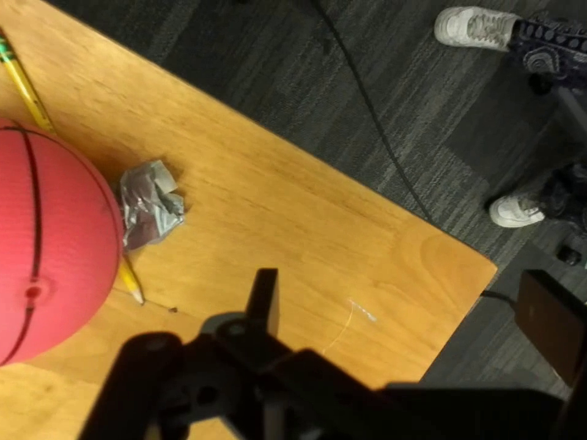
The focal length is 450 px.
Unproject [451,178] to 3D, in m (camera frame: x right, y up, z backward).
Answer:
(0.487, 0.129, -1.359)

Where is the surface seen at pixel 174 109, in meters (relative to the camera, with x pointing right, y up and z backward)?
(-0.073, 0.068, -0.282)

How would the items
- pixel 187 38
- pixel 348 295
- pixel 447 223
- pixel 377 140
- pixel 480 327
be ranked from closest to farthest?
pixel 348 295, pixel 187 38, pixel 377 140, pixel 447 223, pixel 480 327

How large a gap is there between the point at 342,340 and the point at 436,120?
1066mm

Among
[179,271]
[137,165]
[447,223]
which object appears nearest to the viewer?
[137,165]

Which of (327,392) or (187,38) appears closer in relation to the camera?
(327,392)

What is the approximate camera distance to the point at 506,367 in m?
1.692

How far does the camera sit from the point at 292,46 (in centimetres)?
113.1

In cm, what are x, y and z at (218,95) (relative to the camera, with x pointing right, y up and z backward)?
(-18.6, 31.3, -113.4)

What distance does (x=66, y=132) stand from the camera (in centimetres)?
27.4

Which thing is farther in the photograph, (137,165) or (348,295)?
(348,295)

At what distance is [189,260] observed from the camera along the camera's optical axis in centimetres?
31.7

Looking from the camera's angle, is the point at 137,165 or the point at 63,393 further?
the point at 63,393

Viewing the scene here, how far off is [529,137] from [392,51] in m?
0.542

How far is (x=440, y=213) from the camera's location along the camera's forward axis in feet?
4.573

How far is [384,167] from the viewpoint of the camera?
4.263 feet

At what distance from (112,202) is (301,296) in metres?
0.166

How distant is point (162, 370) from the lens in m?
0.099

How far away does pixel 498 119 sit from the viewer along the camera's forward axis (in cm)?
132.8

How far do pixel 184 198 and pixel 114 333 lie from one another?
11.1 centimetres

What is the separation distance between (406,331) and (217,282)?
169 mm

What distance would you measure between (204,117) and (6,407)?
9.70 inches

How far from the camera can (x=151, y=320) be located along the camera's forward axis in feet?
1.068
